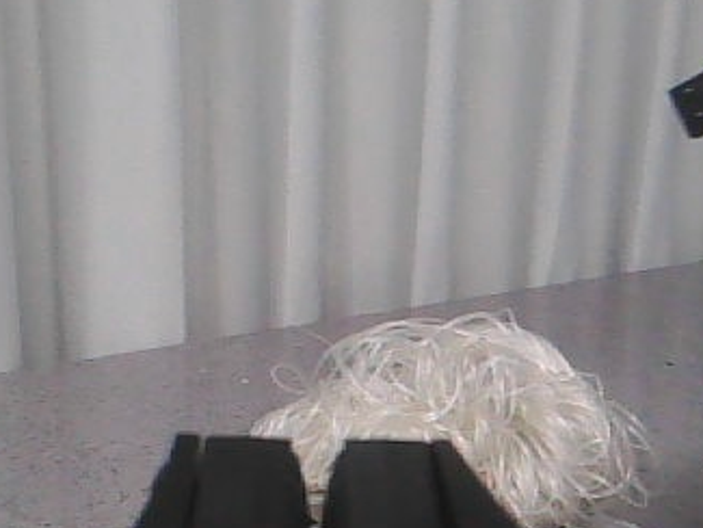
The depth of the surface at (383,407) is 18.6 inches.
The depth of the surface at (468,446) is 18.0 inches.
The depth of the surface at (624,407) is 28.0 inches.
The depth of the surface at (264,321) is 34.4 inches.
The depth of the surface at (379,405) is 18.7 inches.
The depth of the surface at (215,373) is 29.8 inches.
